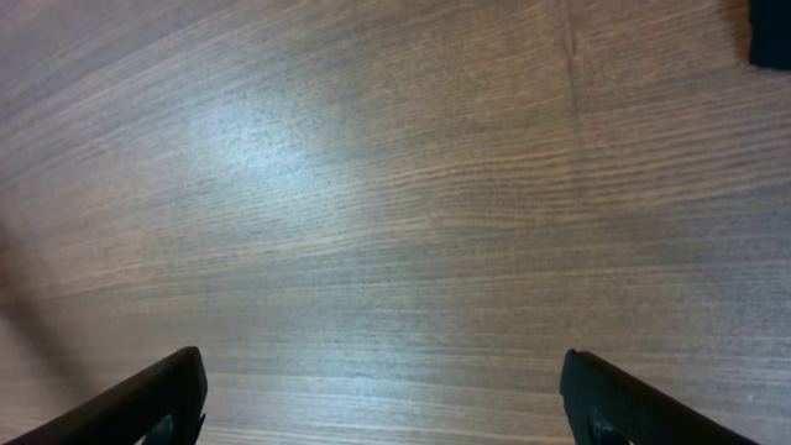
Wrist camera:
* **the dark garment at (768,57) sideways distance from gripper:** right by 14.2 cm
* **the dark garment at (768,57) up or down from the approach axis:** up
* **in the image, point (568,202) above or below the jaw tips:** above
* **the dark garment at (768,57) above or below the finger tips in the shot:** above
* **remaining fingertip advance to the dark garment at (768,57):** 9.2 cm
